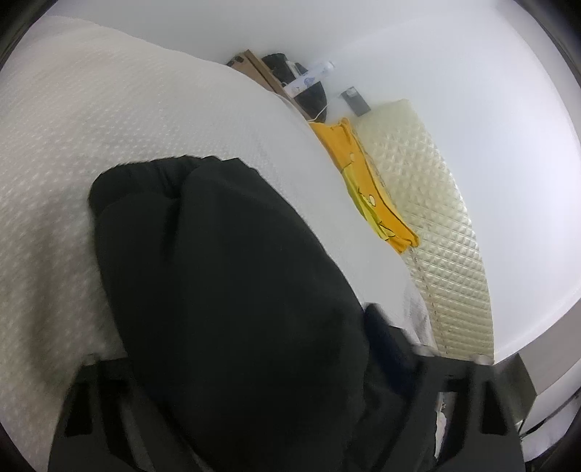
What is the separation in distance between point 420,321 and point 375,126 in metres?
0.83

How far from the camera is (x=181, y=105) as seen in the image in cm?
14.6

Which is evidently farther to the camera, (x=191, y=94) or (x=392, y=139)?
(x=392, y=139)

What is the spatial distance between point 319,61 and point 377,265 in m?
1.18

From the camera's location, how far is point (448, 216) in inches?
33.21

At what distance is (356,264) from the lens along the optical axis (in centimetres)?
29.7

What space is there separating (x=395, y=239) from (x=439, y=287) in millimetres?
462

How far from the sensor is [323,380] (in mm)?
71

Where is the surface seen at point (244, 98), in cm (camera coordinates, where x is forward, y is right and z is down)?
(26.0, -5.9, -20.0)

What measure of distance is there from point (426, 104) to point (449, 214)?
570mm

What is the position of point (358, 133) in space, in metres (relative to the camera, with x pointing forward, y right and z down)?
(0.890, 0.321, -0.494)

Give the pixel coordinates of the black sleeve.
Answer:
[236, 291]

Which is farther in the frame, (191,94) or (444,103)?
(444,103)

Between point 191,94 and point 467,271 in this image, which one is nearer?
point 191,94

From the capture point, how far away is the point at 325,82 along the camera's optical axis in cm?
96.9

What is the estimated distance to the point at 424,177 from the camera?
33.12 inches

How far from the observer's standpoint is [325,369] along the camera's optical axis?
0.244ft

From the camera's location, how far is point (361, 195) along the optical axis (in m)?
0.66
